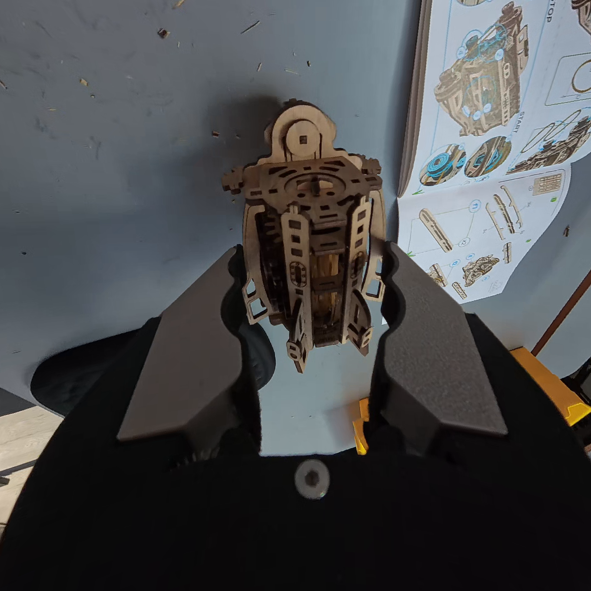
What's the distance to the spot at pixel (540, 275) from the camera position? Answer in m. 0.306m.
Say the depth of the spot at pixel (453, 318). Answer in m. 0.087m.
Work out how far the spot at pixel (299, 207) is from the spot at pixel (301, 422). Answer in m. 0.409m.
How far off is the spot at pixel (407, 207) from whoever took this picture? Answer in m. 0.202m.
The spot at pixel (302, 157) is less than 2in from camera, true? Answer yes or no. No.
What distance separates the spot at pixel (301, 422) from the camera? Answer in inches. 17.9in.
